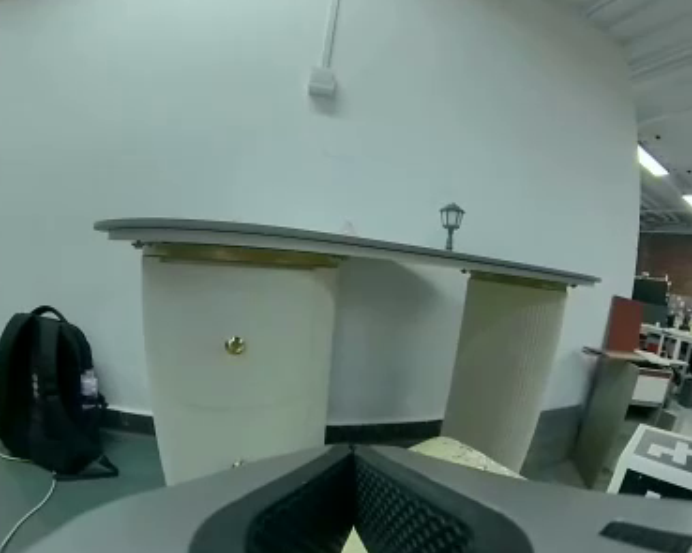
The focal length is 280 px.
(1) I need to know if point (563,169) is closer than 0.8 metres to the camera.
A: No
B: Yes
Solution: A: No
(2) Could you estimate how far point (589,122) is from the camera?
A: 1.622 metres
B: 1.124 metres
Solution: B: 1.124 metres
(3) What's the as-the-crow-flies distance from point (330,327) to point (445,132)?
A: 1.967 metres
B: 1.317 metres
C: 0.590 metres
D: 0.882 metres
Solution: D: 0.882 metres
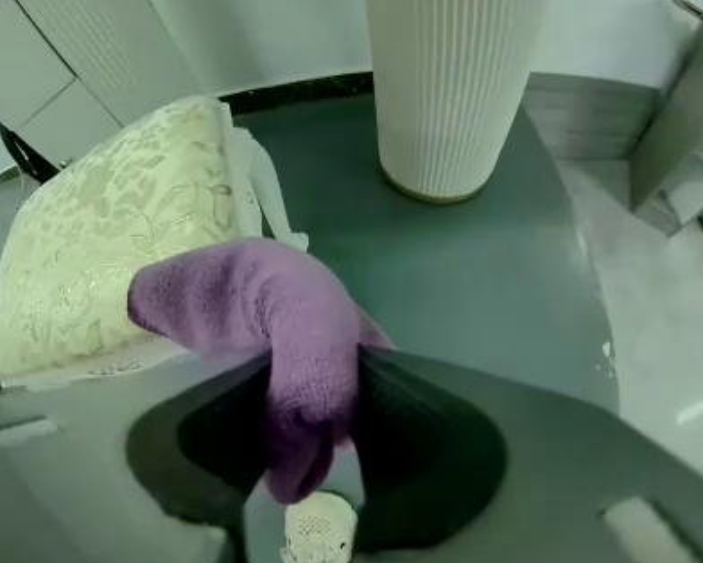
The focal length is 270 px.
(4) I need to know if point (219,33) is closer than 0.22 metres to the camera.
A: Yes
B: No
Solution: B: No
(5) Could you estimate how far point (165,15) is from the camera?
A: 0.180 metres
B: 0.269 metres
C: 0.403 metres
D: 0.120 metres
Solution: C: 0.403 metres
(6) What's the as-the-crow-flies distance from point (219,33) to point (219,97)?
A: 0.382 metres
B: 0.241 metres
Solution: B: 0.241 metres
